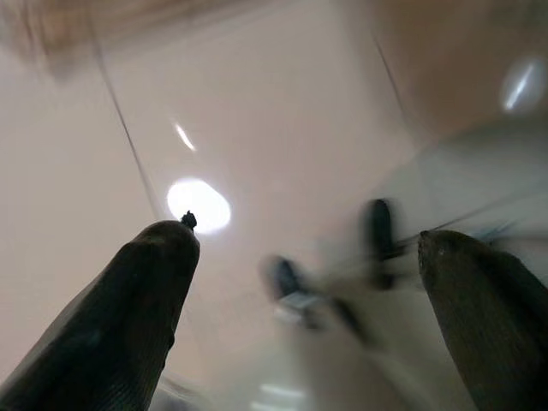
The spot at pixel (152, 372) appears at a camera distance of 0.075 m.
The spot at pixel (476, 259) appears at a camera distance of 0.076 m.
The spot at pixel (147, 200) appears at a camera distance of 0.724 m.
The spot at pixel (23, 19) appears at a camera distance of 0.613 m.
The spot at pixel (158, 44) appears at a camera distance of 0.747 m.
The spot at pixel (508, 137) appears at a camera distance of 0.869 m.
